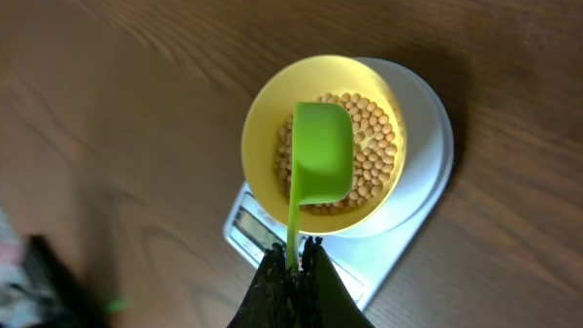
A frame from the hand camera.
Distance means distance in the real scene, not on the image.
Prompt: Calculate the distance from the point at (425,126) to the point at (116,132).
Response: Approximately 0.43 m

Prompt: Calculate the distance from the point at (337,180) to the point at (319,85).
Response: Approximately 0.14 m

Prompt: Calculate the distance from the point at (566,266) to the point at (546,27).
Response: Approximately 0.16 m

